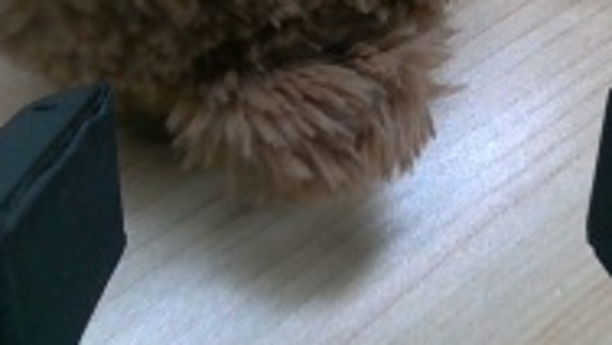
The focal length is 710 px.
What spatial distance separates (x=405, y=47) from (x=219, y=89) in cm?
3.6

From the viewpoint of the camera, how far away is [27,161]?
3.11 inches

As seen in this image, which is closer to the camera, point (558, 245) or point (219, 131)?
point (219, 131)

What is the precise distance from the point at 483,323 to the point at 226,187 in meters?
0.07

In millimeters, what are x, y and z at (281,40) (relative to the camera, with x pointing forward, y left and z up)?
(125, 4, 24)

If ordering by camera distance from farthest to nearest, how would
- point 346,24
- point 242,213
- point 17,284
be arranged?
point 242,213 > point 346,24 > point 17,284

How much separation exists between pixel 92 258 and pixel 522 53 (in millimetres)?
141

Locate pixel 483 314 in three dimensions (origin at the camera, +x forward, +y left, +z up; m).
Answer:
(0.159, -0.040, -0.032)

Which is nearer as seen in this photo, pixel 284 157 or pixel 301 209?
pixel 284 157

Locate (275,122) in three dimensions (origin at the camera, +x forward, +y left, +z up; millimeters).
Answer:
(127, 6, 9)

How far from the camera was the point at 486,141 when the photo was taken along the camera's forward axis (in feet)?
0.59

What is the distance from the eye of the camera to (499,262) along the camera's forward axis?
0.17 metres

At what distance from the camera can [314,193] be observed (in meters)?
0.14

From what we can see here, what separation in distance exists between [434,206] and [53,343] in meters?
0.11

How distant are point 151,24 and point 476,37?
10.6 cm

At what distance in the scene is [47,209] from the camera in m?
0.08

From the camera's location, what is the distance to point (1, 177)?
0.249 ft

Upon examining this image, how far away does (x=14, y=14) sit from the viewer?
13.0cm

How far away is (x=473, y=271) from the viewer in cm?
16.3

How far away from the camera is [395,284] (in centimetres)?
16.1

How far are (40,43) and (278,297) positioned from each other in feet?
0.24

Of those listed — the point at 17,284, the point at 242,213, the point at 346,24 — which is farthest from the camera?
the point at 242,213

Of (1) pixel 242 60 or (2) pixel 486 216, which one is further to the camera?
(2) pixel 486 216
